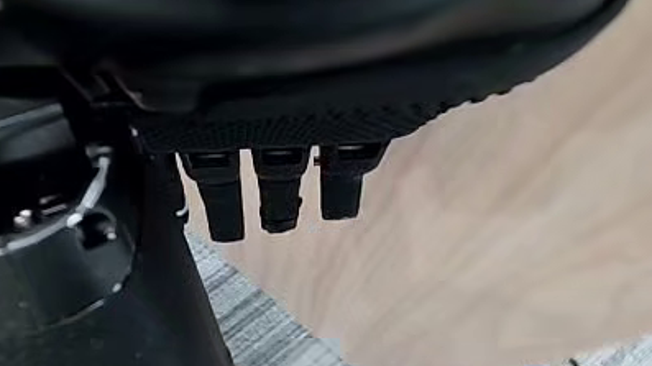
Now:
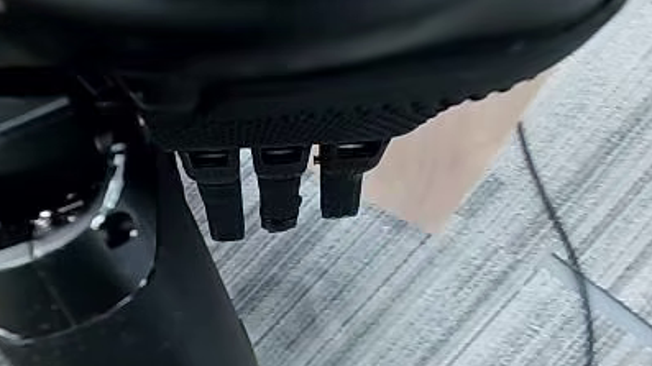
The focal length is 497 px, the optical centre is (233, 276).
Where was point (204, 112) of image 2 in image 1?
on the gripper
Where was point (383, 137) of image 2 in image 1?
on the gripper
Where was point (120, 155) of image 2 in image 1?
on the gripper
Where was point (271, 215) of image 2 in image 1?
on the gripper
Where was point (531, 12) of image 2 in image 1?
on the gripper
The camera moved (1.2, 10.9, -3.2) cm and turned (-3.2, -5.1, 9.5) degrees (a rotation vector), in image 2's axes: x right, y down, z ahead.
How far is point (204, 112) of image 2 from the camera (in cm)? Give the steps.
Match in image 1: it moves with the camera, so can't triangulate
Depth by eye ≈ 5.3 cm
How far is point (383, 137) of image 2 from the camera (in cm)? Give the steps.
Match in image 1: it moves with the camera, so can't triangulate
Depth by eye ≈ 6.3 cm
